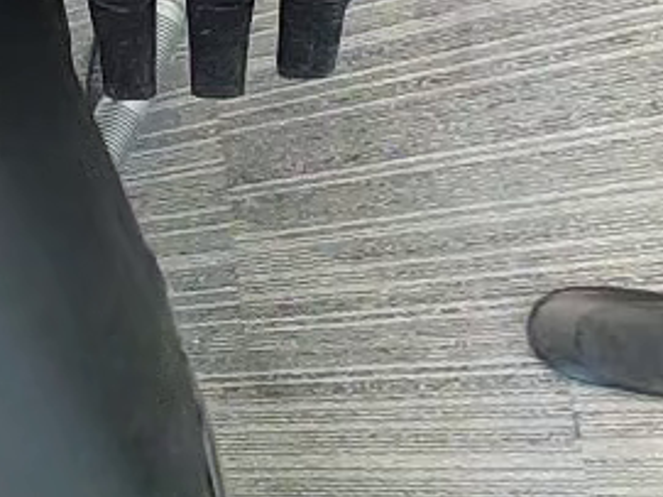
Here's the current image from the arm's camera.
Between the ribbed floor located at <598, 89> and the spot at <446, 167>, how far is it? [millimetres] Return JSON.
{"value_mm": 122}

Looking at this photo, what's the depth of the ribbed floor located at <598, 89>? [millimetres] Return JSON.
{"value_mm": 600}

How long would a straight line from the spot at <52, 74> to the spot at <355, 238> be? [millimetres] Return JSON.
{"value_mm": 583}

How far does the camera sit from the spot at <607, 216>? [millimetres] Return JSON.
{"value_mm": 600}

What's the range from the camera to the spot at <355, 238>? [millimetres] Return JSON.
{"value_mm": 639}

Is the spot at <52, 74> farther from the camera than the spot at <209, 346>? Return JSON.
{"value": false}

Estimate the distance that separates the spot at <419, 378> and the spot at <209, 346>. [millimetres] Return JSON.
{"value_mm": 178}

